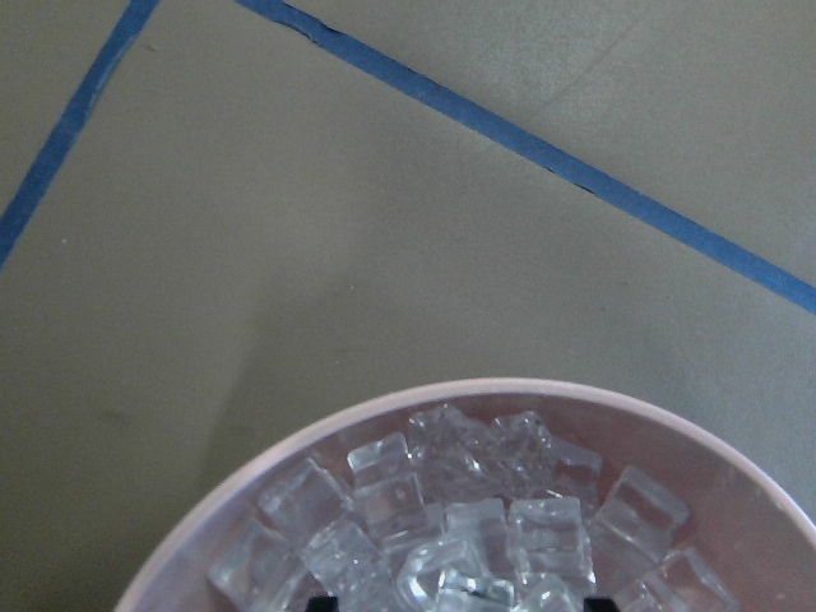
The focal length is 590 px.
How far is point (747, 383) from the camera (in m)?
0.248
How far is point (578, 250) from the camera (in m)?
0.244
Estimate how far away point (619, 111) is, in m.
0.247
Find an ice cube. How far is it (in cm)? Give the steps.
Location: (633, 528)
Edge pixels: (599, 580), (662, 486)
Apparent size = √((662 − 599)² + (580 − 486)²) = 113 px
Actual size ≈ 3.6 cm
Distance from the camera = focal length × actual size / apparent size = 590 × 3.6 / 113 = 18.8 cm
